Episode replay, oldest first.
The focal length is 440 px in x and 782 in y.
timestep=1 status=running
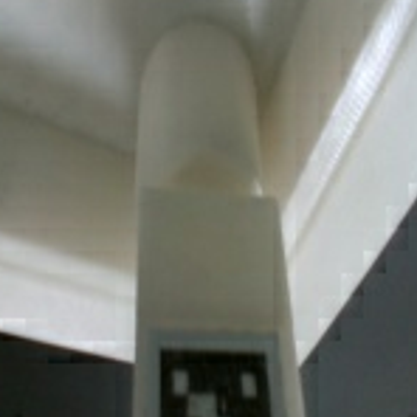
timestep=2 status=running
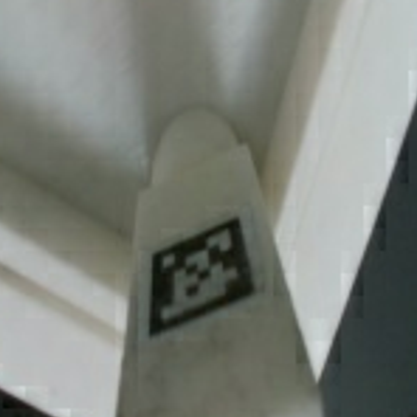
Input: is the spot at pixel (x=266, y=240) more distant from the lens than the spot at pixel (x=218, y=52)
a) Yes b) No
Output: b
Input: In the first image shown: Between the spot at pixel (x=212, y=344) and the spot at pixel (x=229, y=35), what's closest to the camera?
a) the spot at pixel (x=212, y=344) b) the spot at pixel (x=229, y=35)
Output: a
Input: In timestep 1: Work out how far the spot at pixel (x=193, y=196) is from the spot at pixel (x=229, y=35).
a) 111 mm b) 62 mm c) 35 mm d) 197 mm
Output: c
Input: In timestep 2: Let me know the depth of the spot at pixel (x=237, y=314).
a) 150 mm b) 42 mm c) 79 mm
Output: c
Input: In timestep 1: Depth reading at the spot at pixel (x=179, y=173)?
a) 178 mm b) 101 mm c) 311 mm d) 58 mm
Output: b
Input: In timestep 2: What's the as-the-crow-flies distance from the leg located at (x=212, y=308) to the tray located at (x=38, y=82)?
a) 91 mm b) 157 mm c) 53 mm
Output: a
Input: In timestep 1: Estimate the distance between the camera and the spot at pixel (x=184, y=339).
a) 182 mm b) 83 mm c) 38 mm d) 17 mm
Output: b
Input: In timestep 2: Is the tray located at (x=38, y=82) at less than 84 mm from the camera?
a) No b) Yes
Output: a
